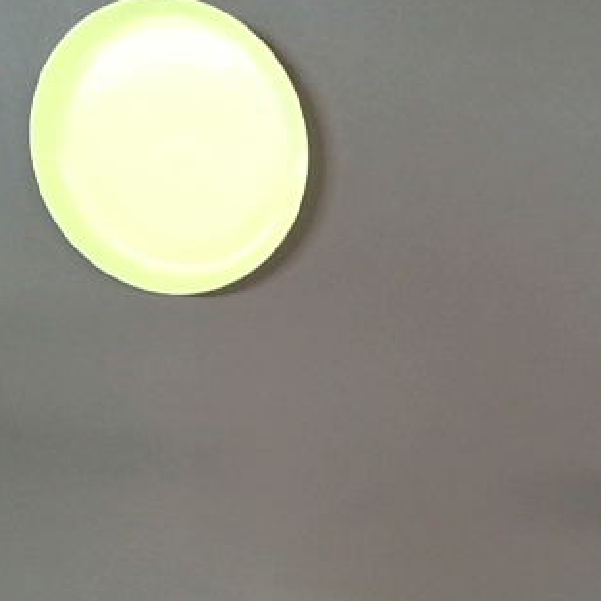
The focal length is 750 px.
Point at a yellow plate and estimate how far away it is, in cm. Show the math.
Location: (168, 126)
Opposite edges: (63, 39), (274, 250)
Size in pixels = sqrt((274 - 63)**2 + (250 - 39)**2) = 298 px
True size ~ 18.6 cm
Depth = focal length * true size / size in pixels = 750 * 18.6 / 298 = 46.8 cm
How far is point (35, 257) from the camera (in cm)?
52.5
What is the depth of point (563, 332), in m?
0.509
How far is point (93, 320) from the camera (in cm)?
53.5
